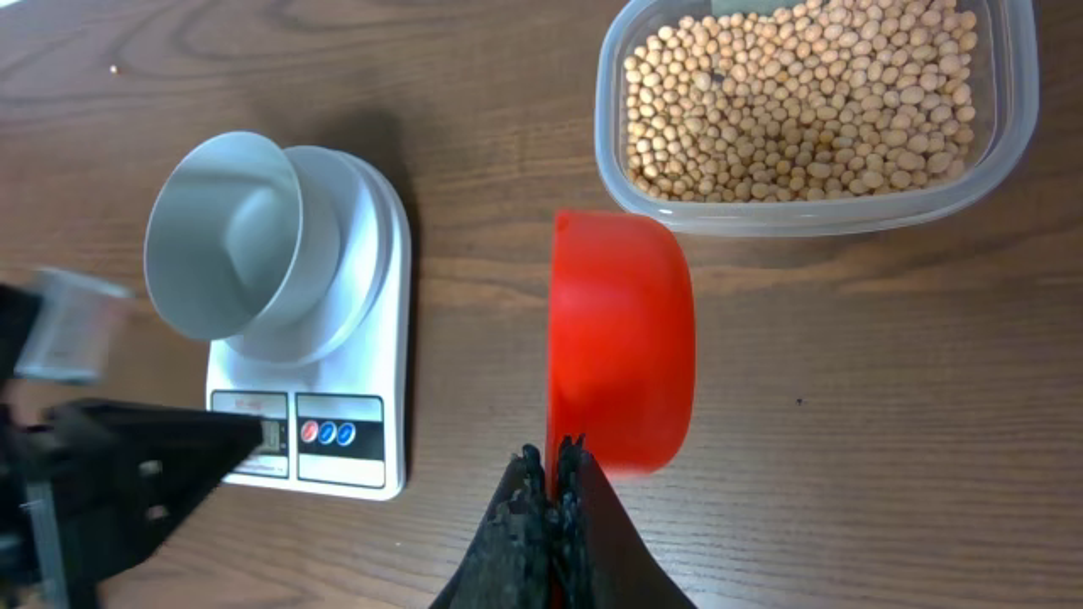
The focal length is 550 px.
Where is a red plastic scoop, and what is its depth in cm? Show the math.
Location: (621, 315)
Edge pixels: (619, 474), (624, 214)
Span in the image = √((624 - 619)² + (474 - 214)²) = 260 px
Physical span ≈ 5.5 cm
Distance = focal length × physical span / span in the image = 550 × 5.5 / 260 = 11.6 cm
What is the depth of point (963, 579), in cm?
23.6
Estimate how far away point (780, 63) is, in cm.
24.4
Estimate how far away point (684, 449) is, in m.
0.28
